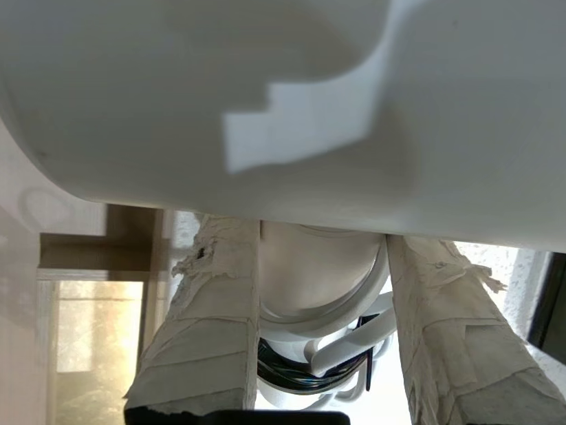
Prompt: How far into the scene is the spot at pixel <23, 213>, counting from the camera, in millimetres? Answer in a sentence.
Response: I'd say 746 millimeters.

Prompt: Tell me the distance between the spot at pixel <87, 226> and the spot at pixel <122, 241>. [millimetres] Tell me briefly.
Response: Close to 64 millimeters.

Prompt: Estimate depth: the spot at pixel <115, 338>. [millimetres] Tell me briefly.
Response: Looks like 909 millimeters.

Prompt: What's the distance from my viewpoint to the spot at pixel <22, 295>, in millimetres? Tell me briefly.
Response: Depth: 773 millimeters.

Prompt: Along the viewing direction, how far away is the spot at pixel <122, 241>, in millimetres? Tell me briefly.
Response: Roughly 807 millimeters.

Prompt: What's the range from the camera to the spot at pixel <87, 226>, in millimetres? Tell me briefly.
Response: Estimated at 786 millimeters.

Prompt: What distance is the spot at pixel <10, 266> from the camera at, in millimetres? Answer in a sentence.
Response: The camera is 756 millimeters from the spot at pixel <10, 266>.

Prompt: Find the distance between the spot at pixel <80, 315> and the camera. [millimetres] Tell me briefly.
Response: Depth: 853 millimeters.

